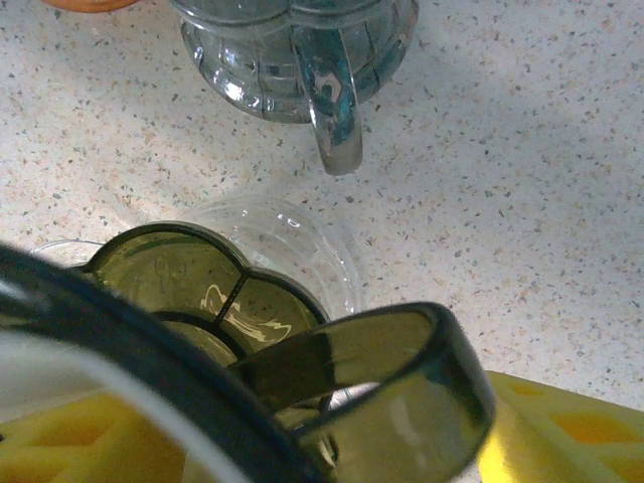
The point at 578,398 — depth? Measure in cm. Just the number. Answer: 7.3
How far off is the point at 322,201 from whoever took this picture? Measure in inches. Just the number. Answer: 8.0
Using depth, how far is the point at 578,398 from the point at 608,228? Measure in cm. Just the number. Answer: 16.6
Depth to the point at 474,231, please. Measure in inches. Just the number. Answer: 8.0
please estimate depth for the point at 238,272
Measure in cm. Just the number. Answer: 10.6
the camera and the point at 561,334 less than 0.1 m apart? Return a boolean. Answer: false
